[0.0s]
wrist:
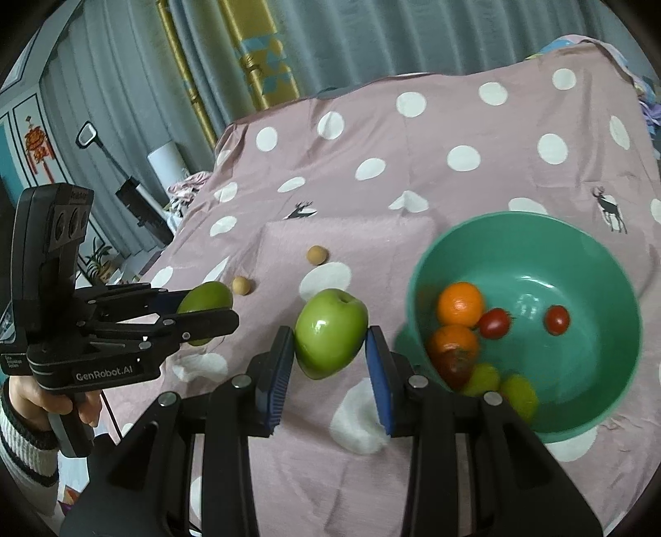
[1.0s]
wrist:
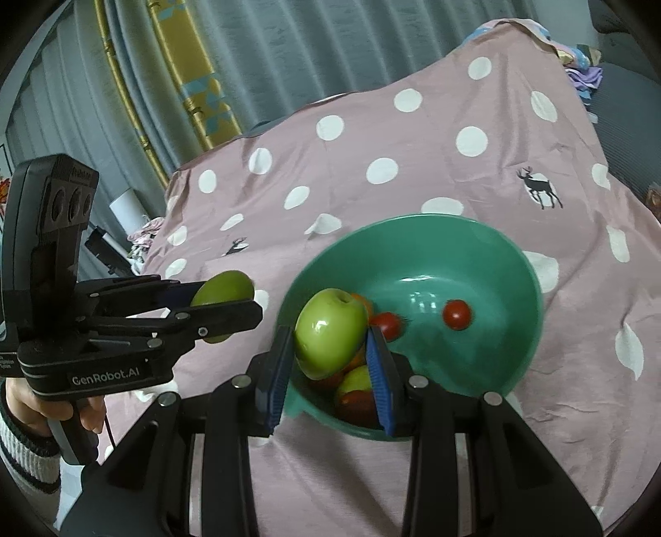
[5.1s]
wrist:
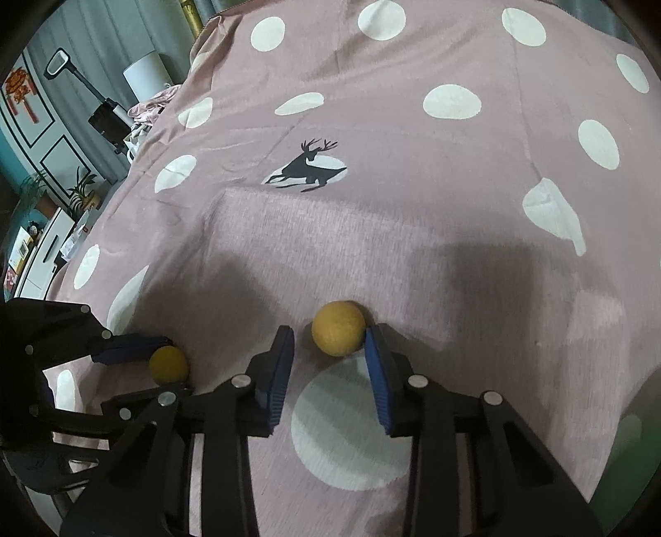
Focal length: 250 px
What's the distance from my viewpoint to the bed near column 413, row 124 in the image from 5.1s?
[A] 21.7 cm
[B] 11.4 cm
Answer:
A
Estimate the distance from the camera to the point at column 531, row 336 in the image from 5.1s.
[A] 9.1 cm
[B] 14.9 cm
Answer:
A
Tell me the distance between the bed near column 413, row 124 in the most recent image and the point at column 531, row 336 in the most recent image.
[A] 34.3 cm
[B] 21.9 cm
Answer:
B
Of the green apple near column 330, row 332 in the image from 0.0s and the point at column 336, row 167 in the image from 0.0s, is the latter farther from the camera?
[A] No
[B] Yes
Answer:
B
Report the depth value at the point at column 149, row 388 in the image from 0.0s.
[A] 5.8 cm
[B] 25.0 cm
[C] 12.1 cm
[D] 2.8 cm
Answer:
B
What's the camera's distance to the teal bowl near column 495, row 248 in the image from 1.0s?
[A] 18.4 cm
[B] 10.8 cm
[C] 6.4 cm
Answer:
A
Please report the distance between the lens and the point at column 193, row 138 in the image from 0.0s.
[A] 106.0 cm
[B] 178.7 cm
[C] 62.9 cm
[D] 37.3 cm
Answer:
A
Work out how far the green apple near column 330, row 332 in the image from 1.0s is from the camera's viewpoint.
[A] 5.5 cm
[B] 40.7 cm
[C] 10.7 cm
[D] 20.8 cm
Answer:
C
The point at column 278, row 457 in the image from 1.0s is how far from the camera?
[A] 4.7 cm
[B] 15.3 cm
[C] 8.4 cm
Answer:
B
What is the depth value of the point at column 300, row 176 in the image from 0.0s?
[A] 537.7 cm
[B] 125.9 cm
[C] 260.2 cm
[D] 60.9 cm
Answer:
D
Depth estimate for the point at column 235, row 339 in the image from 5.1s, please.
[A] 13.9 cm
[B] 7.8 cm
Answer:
A
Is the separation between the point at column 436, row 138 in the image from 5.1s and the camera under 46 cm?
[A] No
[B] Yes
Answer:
B
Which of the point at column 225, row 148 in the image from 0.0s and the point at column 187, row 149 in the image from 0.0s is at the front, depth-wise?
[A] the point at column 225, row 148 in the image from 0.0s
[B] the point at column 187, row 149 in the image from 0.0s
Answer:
A
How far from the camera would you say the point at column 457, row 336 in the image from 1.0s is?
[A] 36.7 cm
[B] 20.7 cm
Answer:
B
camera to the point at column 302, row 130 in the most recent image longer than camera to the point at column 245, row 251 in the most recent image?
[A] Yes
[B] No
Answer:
A
